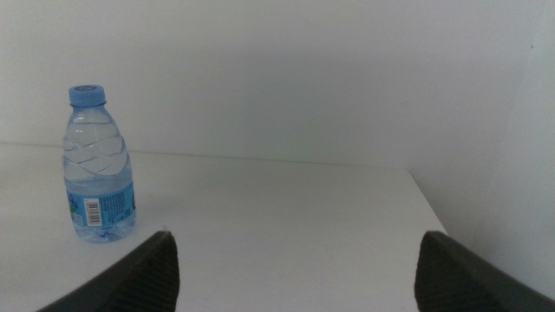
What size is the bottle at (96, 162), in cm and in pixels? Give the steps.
True span ≈ 16.5 cm
Opposite edges: (88, 85), (105, 240)
Apparent span = √((105 - 88)² + (240 - 85)²) = 156 px
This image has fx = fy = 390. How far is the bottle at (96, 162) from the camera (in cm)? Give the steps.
Distance from the camera = focal length × true span / apparent span = 390 × 16.5 / 156 = 41.2 cm
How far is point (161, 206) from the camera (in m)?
0.503
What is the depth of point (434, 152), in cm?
64.4
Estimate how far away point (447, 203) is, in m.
0.683
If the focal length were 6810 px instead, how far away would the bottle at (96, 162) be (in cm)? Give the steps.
Distance from the camera = focal length × true span / apparent span = 6810 × 16.5 / 156 = 720.3 cm
